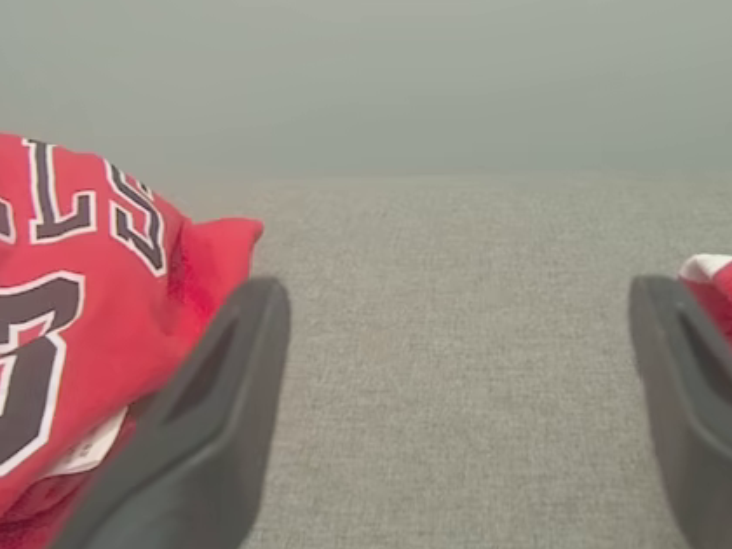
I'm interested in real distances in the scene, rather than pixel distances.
The segment joining the point at (72, 243) and the point at (272, 149) has a length of 51.9cm.
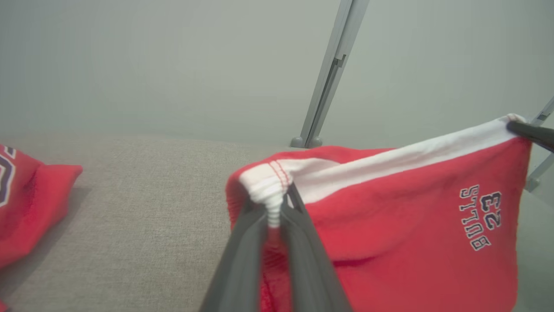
The segment joining the point at (241, 76) and the point at (91, 217) has a length of 48.2cm.
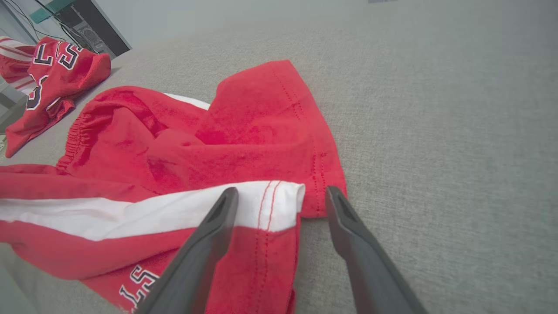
The segment joining the point at (357, 265) and the point at (61, 197) has a length of 20.3cm.
